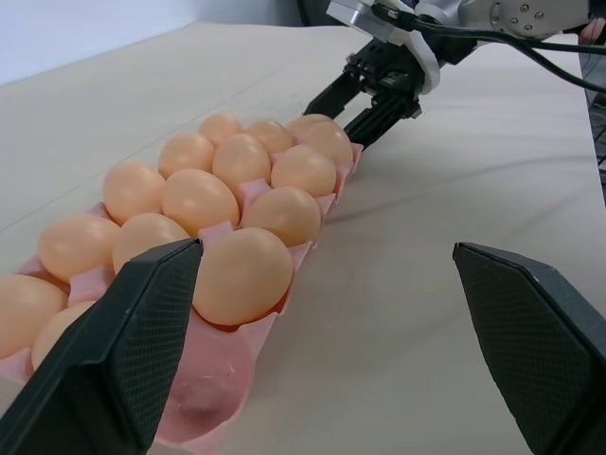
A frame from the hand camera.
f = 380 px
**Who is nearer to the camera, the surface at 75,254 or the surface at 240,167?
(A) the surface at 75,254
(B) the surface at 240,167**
(A) the surface at 75,254

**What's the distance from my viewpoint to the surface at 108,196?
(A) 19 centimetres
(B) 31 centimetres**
(A) 19 centimetres

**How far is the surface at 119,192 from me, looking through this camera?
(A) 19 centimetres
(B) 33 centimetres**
(A) 19 centimetres

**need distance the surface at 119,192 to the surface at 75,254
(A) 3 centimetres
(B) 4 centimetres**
(B) 4 centimetres

